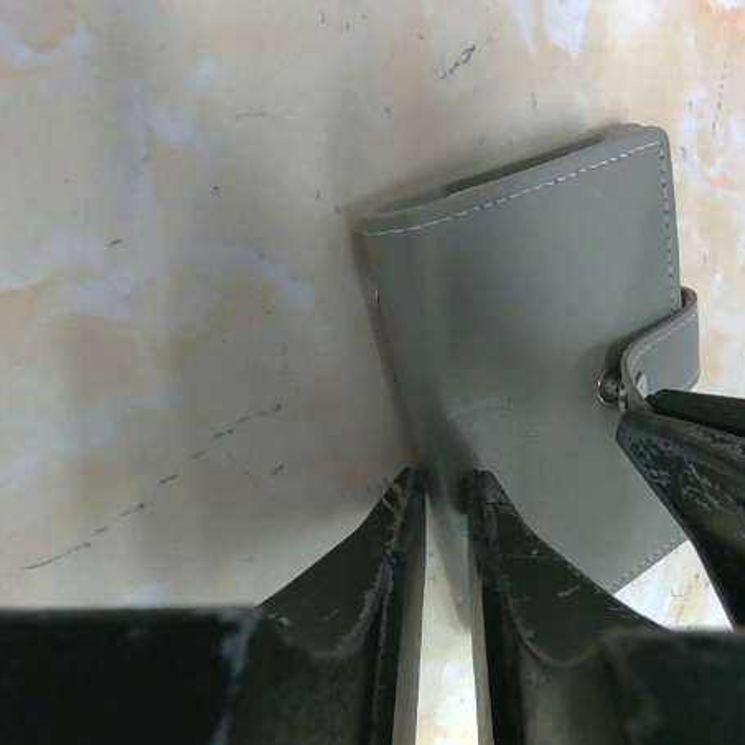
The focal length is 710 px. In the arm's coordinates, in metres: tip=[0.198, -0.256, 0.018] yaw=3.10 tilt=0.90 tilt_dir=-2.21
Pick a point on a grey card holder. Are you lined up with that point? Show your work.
Grey card holder: at (538, 305)
Where the gripper would land if it went straight down: (441, 487)
Error right in the picture ~ 0.018 m
Error up in the picture ~ 0.038 m
Picture right, in the arm's axes = (cos(yaw), sin(yaw)) = (cos(3.10), sin(3.10)) = (-0.999, 0.042)
Picture up, in the arm's axes = (-sin(yaw), cos(yaw)) = (-0.042, -0.999)
Move = error right * picture right + error up * picture up = 0.018 * (-0.999, 0.042) + 0.038 * (-0.042, -0.999) = (-0.020, -0.037) m
Target = tip + move = (0.198, -0.256) + (-0.020, -0.037) = (0.178, -0.293) m
Length of the move = sqrt((-0.020)**2 + (-0.037)**2) = 0.042 m
Lined up (within 0.02 m)? 0.042 >= 0.02, so no
